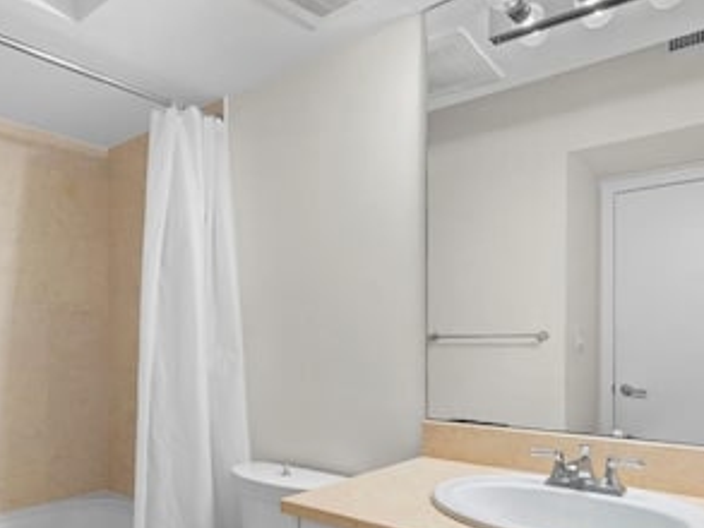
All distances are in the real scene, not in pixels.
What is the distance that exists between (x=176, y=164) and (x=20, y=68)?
61 centimetres

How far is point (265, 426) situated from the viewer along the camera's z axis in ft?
6.80

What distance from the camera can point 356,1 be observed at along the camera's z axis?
174cm

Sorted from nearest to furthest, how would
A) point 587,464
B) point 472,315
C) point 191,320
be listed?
point 587,464
point 472,315
point 191,320

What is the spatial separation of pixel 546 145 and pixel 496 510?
0.91 metres

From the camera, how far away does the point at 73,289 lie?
2653 mm

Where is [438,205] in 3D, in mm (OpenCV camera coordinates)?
(245, -157, 1742)

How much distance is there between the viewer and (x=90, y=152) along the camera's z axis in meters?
2.81

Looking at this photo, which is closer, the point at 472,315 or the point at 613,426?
the point at 613,426

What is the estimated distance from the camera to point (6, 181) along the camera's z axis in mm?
2461

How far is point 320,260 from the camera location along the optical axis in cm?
198

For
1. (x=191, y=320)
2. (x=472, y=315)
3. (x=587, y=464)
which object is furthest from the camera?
(x=191, y=320)

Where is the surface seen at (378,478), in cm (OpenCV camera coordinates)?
(6, 54, 135)

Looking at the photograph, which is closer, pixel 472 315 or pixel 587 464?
pixel 587 464

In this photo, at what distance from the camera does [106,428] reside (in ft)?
8.73

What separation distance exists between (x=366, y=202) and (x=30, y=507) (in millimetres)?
1976

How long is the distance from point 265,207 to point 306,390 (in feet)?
2.30

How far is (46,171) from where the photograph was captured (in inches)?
103

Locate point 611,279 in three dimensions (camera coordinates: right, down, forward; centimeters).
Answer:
(61, 5, 141)

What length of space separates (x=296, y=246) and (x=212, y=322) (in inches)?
17.2

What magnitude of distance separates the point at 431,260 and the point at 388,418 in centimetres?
51

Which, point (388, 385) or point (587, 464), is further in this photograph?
point (388, 385)

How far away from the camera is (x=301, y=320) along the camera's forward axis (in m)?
2.02
